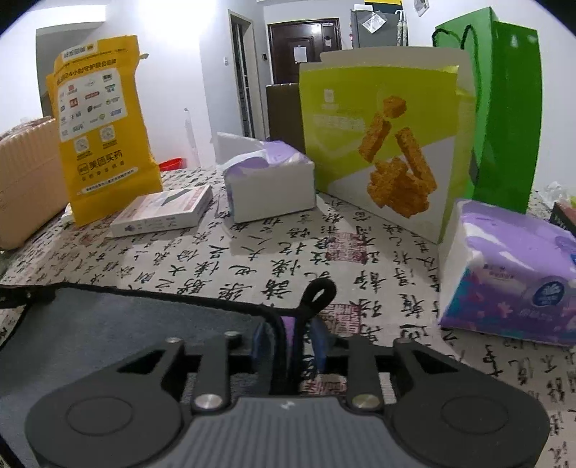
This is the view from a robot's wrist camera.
[INFO] less depth (the spot at pixel (412,161) vs the spot at pixel (244,118)): The spot at pixel (412,161)
[INFO] less depth (the spot at pixel (369,254) vs the spot at pixel (168,97)): The spot at pixel (369,254)
[INFO] the spot at pixel (492,249) vs the spot at pixel (90,360) farther: The spot at pixel (90,360)
